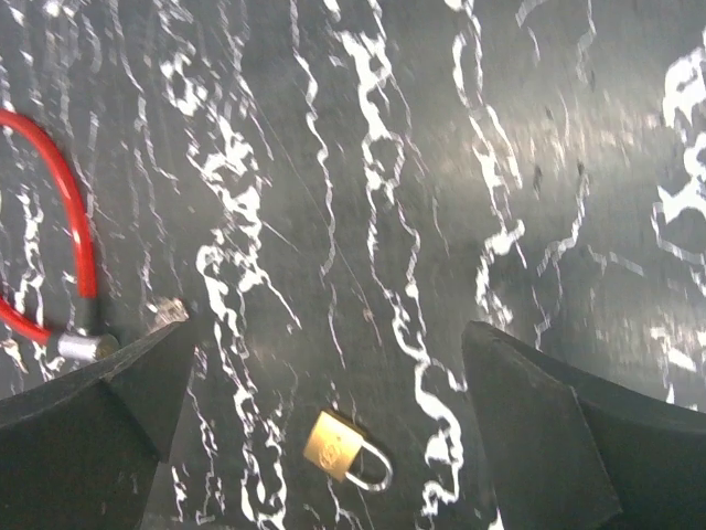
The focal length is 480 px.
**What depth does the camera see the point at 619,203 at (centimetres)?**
Around 24.1 centimetres.

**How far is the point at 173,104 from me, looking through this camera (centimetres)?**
I'd estimate 33.0 centimetres.

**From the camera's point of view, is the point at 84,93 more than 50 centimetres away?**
no

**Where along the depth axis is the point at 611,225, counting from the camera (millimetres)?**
Somewhere near 244 millimetres.

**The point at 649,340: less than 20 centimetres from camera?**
no

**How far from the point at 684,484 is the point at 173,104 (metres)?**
About 0.347 metres apart.

